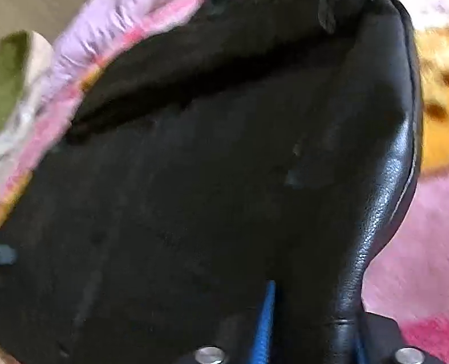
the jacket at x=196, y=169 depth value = 220 millimetres
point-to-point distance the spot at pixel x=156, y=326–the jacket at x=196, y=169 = 98 millimetres
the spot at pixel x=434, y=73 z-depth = 173 millimetres
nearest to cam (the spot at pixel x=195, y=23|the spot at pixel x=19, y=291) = The spot at pixel x=19, y=291
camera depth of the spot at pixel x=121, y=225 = 237 millimetres
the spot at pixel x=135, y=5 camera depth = 994 millimetres
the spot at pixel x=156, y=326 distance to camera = 162 millimetres
